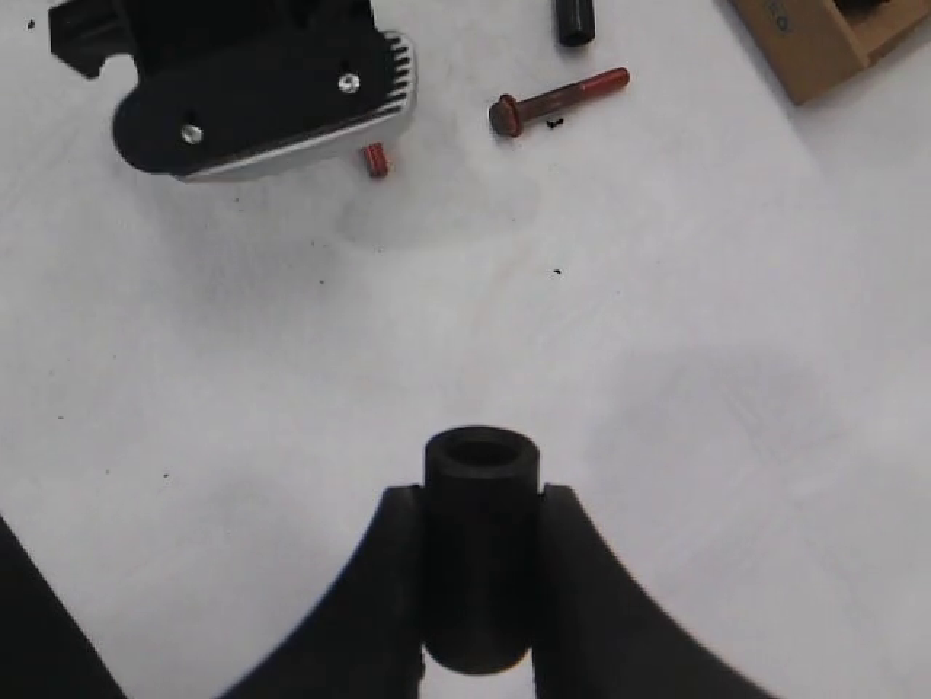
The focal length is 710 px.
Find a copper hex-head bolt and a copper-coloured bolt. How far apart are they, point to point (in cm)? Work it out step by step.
Copper hex-head bolt: at (509, 115), depth ≈ 34.2 cm
Copper-coloured bolt: at (376, 160), depth ≈ 33.8 cm
Gap in the image plane ≈ 6.7 cm
Depth gap = 34.2 - 33.8 = 0.4 cm
Distance = √(gap in the image plane² + depth gap²) = √(6.7² + 0.4²) = 6.7 cm
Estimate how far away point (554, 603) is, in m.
0.08
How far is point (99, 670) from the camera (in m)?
0.31
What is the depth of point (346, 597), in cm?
8.3
